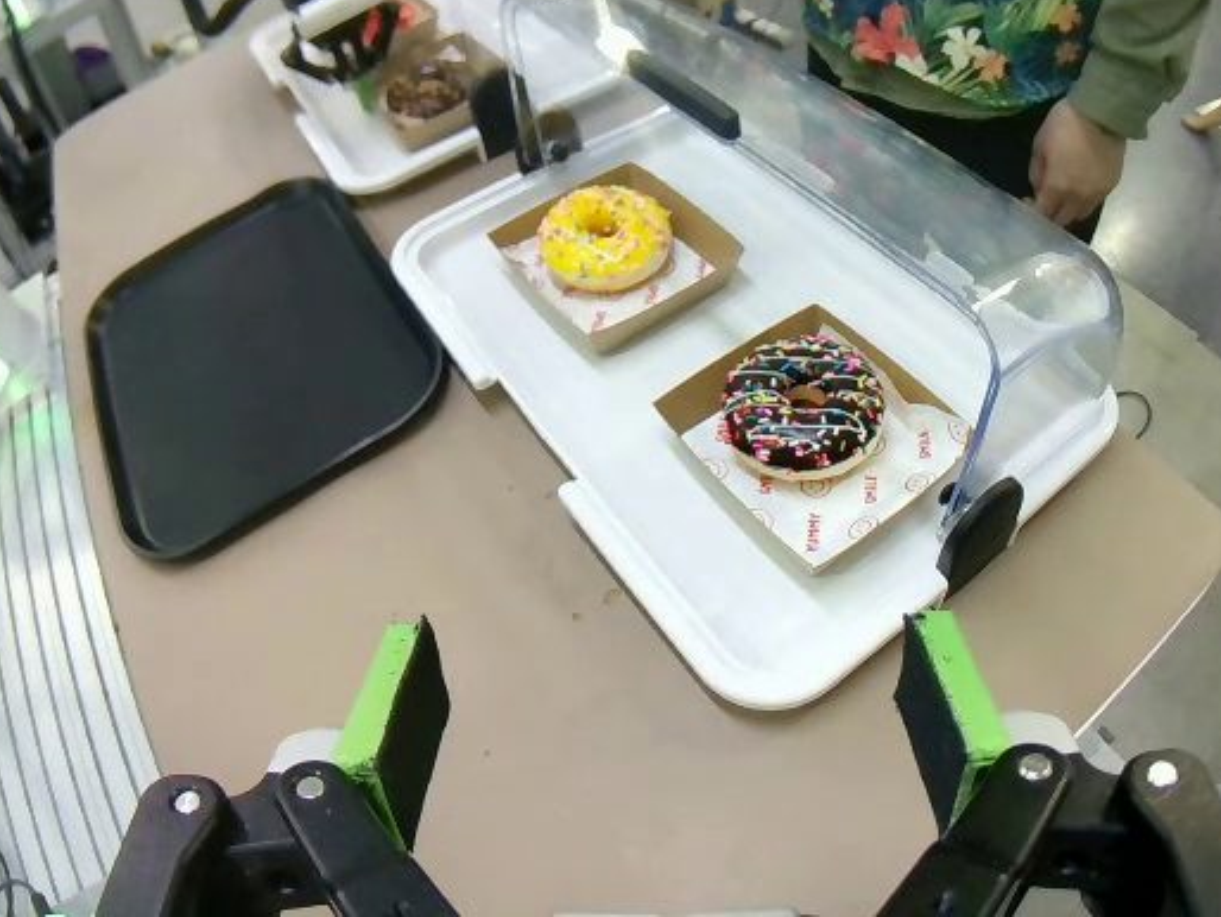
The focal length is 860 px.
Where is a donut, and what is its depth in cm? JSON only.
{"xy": [806, 405], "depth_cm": 47.8}
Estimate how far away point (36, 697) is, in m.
0.55
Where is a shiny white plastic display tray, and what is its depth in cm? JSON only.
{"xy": [768, 633], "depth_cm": 42.3}
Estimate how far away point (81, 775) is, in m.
0.50
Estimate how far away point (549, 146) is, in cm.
64.5
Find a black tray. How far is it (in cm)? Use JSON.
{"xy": [262, 352], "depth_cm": 57.3}
